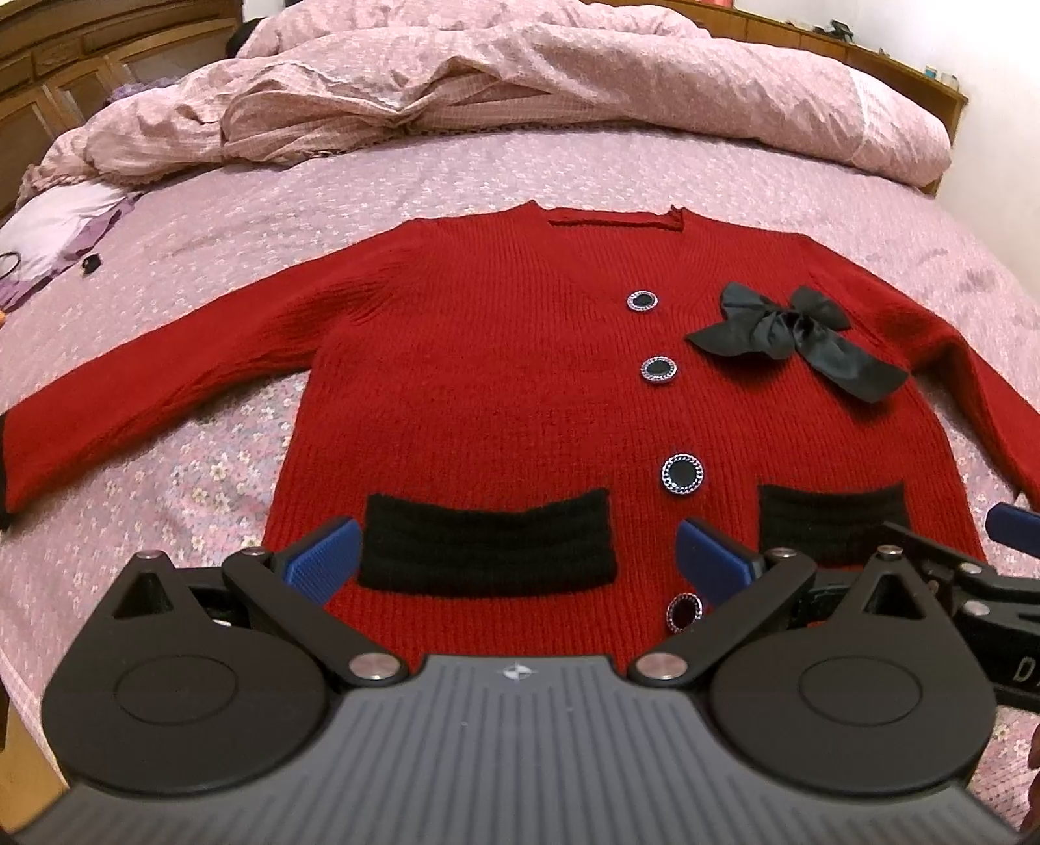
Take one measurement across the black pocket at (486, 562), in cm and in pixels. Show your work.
Physical size ≈ 4.0 cm
Edges: (485, 511), (487, 597)
Size in the image = sqrt((487 - 485)^2 + (597 - 511)^2) = 86 px
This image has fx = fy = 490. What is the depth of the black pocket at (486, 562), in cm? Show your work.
Distance = focal length * physical size / size in the image = 490 * 4.0 / 86 = 22.8 cm
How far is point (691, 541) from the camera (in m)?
0.13
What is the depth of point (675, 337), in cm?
31.0
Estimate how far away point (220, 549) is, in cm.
20.3
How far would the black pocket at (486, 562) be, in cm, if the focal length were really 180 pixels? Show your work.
Distance = focal length * physical size / size in the image = 180 * 4.0 / 86 = 8.4 cm
